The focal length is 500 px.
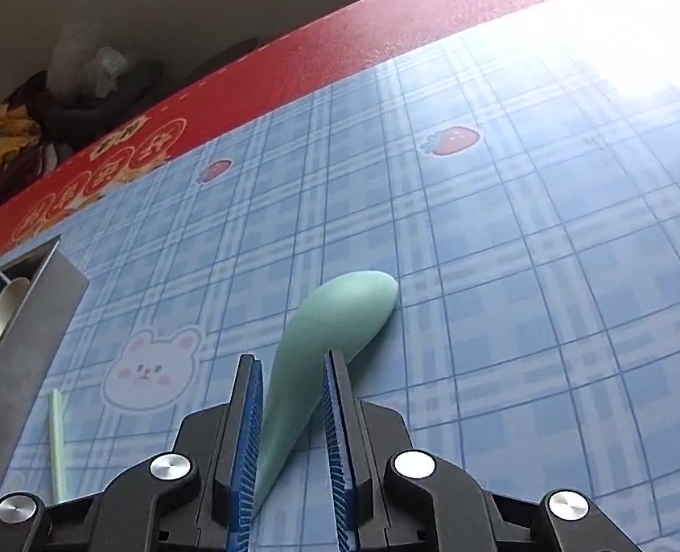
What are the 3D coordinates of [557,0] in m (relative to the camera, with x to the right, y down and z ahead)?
(0.162, -0.194, 0.294)

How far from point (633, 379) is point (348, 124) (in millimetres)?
229

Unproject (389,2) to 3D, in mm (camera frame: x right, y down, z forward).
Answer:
(55, -269, 439)

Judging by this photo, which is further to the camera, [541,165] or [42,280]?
[42,280]

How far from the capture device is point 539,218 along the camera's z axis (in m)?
0.18

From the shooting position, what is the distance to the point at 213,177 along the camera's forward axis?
33.9 centimetres

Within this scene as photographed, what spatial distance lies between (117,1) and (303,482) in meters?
1.34

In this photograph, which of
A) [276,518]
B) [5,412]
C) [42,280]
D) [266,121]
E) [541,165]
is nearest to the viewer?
[276,518]

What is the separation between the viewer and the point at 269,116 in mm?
367

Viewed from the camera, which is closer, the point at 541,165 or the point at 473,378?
the point at 473,378

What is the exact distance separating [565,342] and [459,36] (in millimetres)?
259

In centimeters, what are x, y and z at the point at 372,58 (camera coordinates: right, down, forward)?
(2.8, -16.6, 35.6)

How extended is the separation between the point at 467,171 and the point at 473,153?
0.044ft

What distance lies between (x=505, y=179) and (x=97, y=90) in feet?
3.68

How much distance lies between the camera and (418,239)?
0.20m

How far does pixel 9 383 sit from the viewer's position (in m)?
0.24

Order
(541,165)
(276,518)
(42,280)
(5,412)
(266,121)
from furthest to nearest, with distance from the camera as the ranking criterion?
(266,121) → (42,280) → (5,412) → (541,165) → (276,518)

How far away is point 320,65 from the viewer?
396 millimetres

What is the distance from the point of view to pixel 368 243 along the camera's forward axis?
217mm

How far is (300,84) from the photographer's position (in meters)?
0.39

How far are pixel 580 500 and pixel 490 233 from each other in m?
0.13

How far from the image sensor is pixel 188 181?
1.164 feet

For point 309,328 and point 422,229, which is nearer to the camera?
point 309,328
